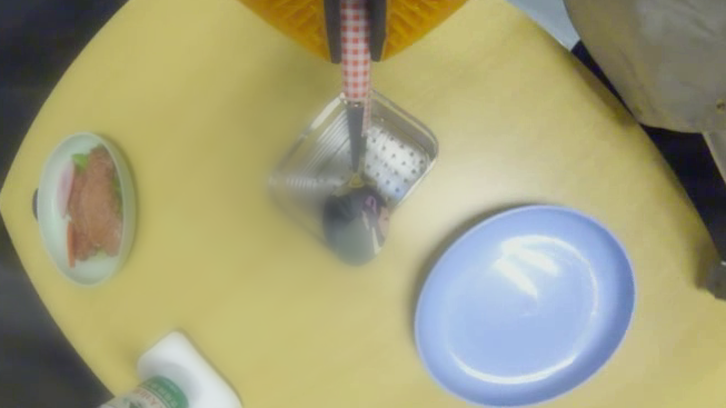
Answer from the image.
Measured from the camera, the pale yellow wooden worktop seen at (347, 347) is 13.2 inches away.
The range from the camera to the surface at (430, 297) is 11.9 inches.
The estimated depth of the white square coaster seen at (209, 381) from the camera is 13.6 inches.
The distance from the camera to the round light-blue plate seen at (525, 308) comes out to 12.0 inches.
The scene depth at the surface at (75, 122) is 14.0 inches.
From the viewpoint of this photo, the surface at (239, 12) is 13.1 inches away.
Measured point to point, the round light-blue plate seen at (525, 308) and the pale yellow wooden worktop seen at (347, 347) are 7.0 inches apart.
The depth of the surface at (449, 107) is 12.2 inches.
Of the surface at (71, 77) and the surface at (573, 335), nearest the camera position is the surface at (573, 335).
